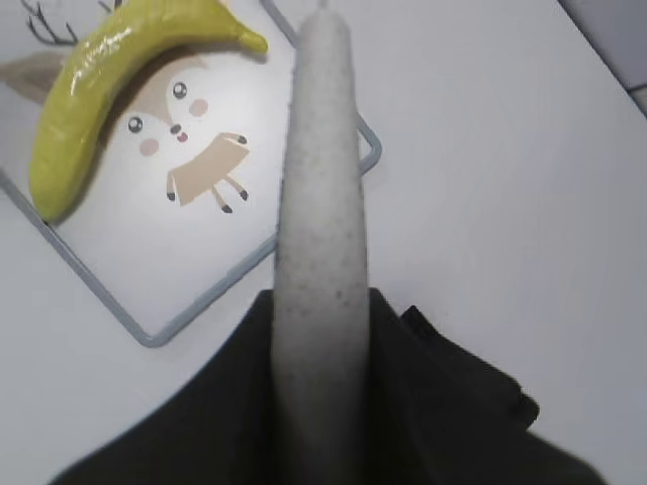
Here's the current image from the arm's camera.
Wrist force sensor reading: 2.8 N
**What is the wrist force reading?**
The wrist force sensor reads 2.8 N.

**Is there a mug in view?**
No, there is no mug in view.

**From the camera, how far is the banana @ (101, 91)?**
310 millimeters

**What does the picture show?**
A pale gripper finger hangs over a white surface with a yellow banana on a tray decorated with a cartoon deer, and a black object nearby.

